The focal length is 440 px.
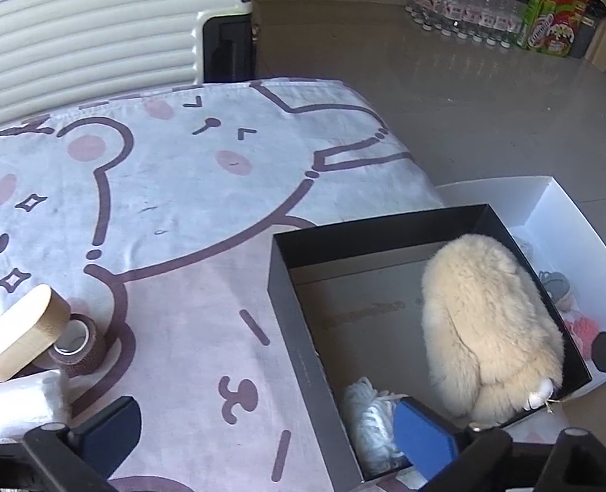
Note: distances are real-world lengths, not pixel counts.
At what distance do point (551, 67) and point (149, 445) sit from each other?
165.8cm

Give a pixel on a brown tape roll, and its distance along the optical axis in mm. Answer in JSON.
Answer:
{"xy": [81, 339], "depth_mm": 282}

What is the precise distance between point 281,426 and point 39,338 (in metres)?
0.183

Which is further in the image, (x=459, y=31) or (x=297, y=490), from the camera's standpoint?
(x=459, y=31)

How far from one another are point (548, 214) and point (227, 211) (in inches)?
19.73

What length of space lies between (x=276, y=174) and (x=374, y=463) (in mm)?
303

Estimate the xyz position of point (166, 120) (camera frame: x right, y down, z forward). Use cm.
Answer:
(-15.6, -15.1, 48.7)

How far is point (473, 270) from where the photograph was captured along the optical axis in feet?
1.005

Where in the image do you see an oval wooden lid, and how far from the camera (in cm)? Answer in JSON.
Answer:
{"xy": [18, 333], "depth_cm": 25.7}

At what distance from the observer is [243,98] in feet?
1.724

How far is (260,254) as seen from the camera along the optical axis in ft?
1.237

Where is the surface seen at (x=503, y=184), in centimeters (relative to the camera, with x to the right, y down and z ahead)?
(28.7, -9.4, 58.2)

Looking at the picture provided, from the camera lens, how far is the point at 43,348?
268 mm

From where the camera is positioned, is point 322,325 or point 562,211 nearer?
point 322,325

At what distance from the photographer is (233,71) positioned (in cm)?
55.2

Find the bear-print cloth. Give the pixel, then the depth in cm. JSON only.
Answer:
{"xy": [175, 202], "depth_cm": 40.6}

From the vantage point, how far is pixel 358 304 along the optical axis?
35.3 centimetres

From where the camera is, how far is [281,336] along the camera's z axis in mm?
328

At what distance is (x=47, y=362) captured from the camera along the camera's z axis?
0.274 meters
